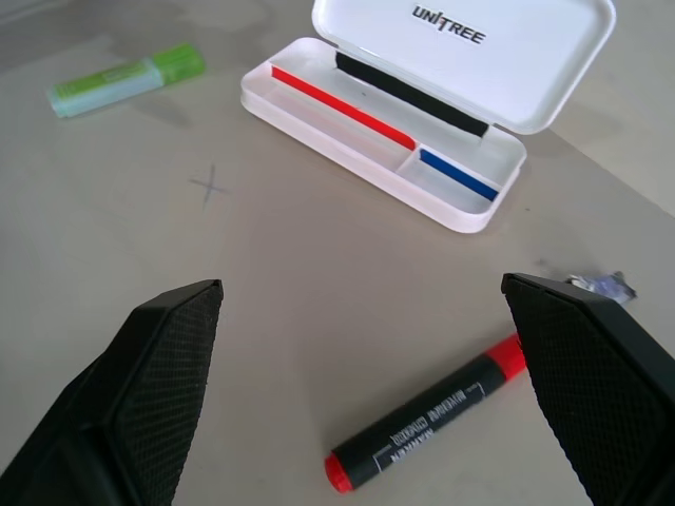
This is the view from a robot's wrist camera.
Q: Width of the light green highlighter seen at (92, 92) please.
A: 27 millimetres
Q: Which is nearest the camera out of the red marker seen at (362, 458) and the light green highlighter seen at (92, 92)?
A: the red marker
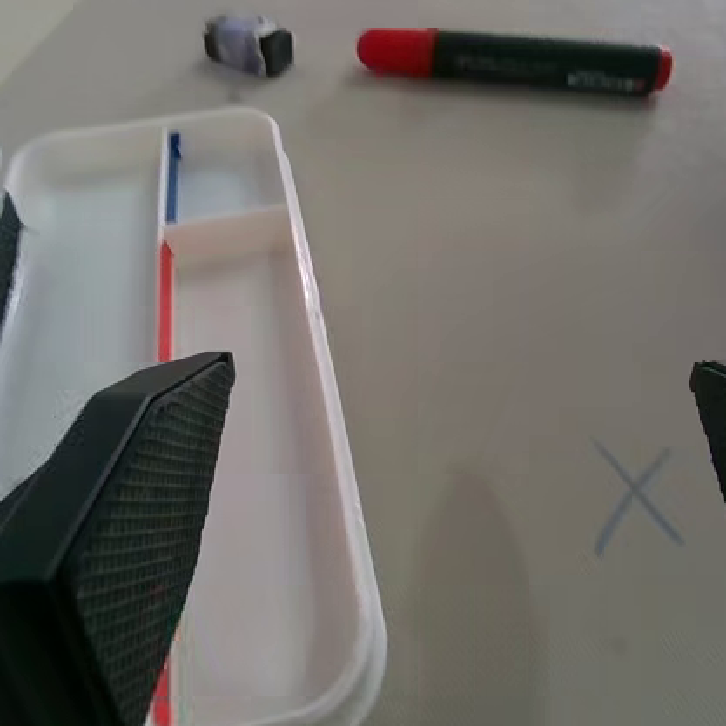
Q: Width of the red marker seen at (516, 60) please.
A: 17 millimetres
